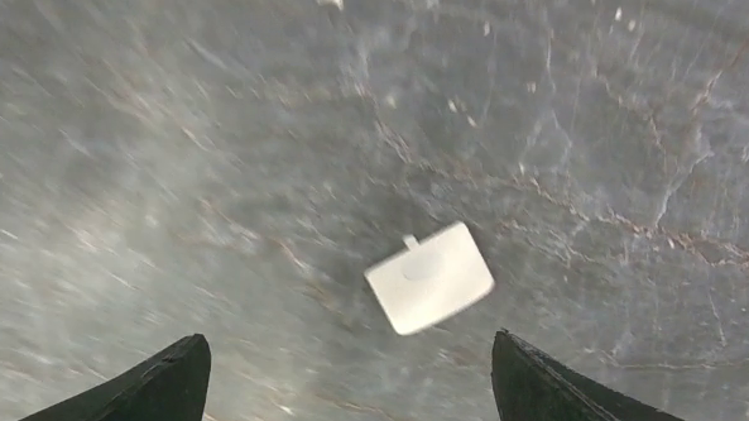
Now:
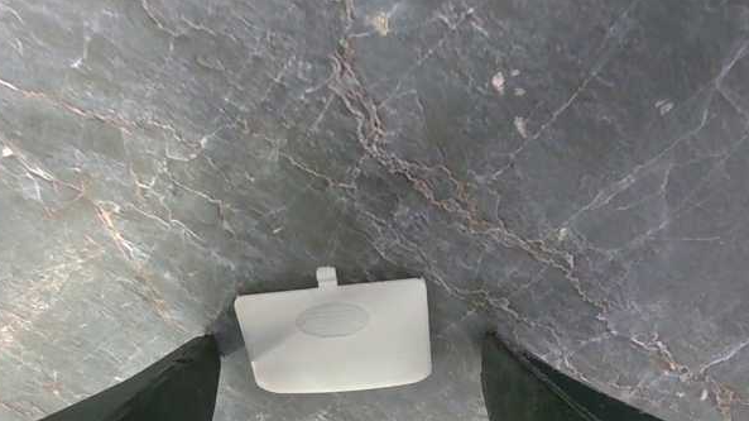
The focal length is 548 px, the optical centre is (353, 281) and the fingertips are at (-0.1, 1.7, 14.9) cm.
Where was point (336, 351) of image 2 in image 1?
[431, 286]
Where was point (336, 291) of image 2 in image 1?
[419, 249]
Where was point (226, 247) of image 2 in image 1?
[353, 245]
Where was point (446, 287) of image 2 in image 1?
[478, 225]
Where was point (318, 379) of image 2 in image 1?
[429, 311]
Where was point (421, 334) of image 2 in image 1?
[477, 259]
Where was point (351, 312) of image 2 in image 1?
[431, 258]
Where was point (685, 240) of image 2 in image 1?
[587, 147]
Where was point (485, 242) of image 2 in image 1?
[485, 189]
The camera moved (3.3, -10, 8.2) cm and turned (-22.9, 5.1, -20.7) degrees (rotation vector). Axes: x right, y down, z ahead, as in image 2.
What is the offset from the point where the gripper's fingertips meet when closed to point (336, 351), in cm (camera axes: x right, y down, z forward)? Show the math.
In image 1: (431, 286)
Lens distortion: small
Corrected for the turn = (431, 286) rotated by (22.9, -5.1, 20.7) degrees = (420, 83)
Disparity in y = 83 - 351 = -268 px
Pixels from centre = 83 - 281 = -198 px
Depth = (focal length * move down - pixels from centre * move ahead) / disparity = (548 * (-10) - (-198) * 8.2) / (-268) = (-5480 - (-1623.6)) / (-268) = -3856.4 / (-268) = 14.4 cm
Right of the camera = (x - centre x) * depth / focal length = (336 - 353) * 14.4 / 548 = -0.4 cm
Down from the camera = (y - centre y) * depth / focal length = (351 - 281) * 14.4 / 548 = 1.8 cm
From the fingertips = (right, down, depth) - fingertips = (-0.4, 1.8, 14.4) - (-0.1, 1.7, 14.9) = (-0.3, 0.1, -0.5) cm
Is that point where the fingertips would close? yes
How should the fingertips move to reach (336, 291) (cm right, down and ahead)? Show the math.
In image 1: (419, 249)
Lens distortion: small
Corrected for the turn = (419, 249) rotated by (22.9, -5.1, 20.7) degrees = (424, 38)
Disparity in y = 38 - 291 = -253 px
Pixels from centre = 38 - 281 = -243 px
Depth = (focal length * move down - pixels from centre * move ahead) / disparity = (548 * (-10) - (-243) * 8.2) / (-253) = (-5480 - (-1992.6)) / (-253) = -3487.4 / (-253) = 13.8 cm
Right of the camera = (x - centre x) * depth / focal length = (336 - 353) * 13.8 / 548 = -0.4 cm
Down from the camera = (y - centre y) * depth / focal length = (291 - 281) * 13.8 / 548 = 0.3 cm
From the fingertips = (right, down, depth) - fingertips = (-0.4, 0.3, 13.8) - (-0.1, 1.7, 14.9) = (-0.3, -1.4, -1.1) cm
Is that point where the fingertips would close? no
